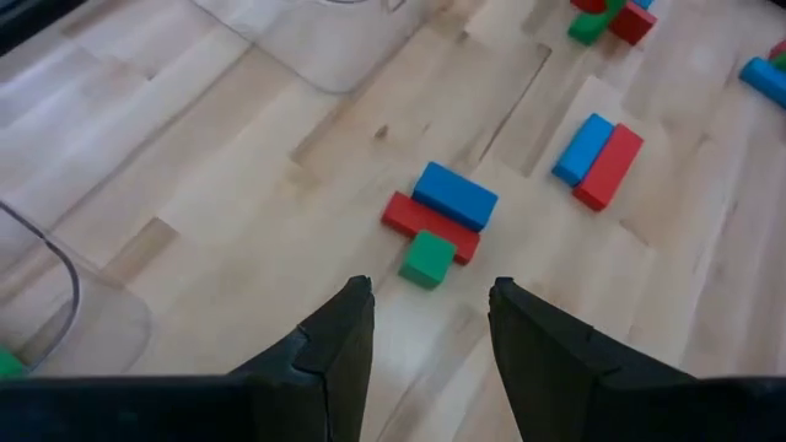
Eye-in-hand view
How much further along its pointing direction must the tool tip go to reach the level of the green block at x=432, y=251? In the gripper's forward direction, the gap from the tips to the green block at x=432, y=251 measures 161 millimetres.
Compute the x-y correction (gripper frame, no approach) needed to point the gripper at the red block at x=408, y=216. To line the gripper up with the red block at x=408, y=216 in its own frame, it should move 2 millimetres left and 42 millimetres down.
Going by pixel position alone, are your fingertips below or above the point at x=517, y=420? In the frame, the fingertips are above the point at x=517, y=420.
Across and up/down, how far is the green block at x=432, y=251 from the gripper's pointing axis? To line the gripper up with the green block at x=432, y=251 in its own frame, it should move 15 millimetres right and 58 millimetres down.
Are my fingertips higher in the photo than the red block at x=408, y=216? No.
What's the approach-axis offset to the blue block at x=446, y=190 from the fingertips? The blue block at x=446, y=190 lies ahead of the gripper tips, along the gripper axis, by 194 millimetres.
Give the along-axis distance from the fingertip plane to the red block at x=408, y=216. Counting only the direction the gripper points, the red block at x=408, y=216 is ahead of the jaw tips by 189 millimetres.
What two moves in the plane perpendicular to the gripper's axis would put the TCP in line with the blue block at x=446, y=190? Aligning the claw with the blue block at x=446, y=190 in gripper coordinates takes 27 millimetres right and 23 millimetres down.
